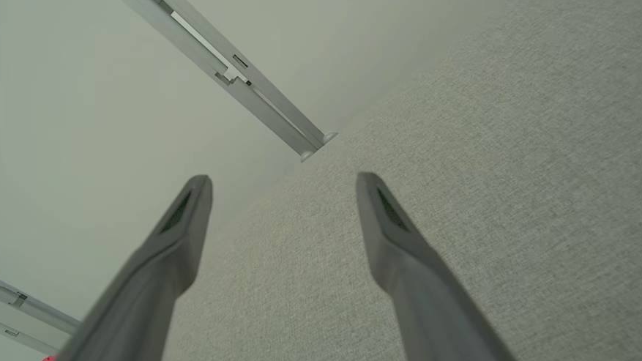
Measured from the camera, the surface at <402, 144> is 36 cm away.
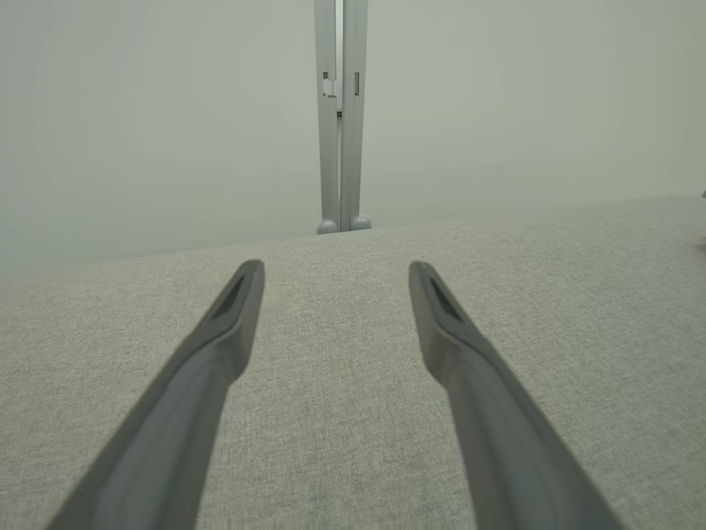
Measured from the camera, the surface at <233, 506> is 16 cm away.
